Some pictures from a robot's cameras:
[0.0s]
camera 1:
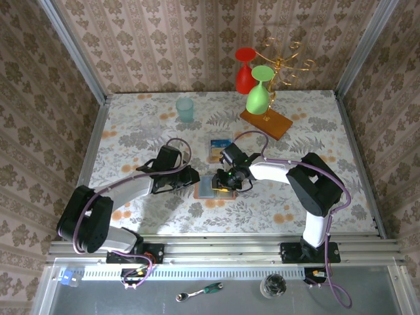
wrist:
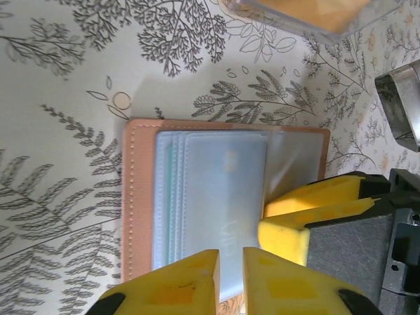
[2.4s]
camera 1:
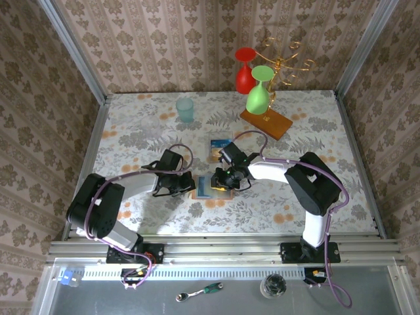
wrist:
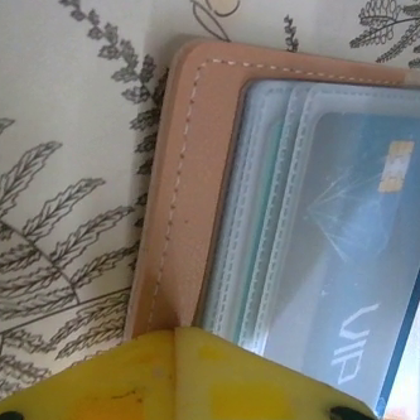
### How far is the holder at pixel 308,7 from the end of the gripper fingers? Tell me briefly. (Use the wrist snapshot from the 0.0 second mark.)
It measures 15.3 cm.

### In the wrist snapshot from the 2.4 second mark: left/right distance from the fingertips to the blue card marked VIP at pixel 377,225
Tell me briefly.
It comes to 4.8 cm to the right.

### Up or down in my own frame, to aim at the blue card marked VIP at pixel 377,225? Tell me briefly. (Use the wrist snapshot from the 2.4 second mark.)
Direction: up.

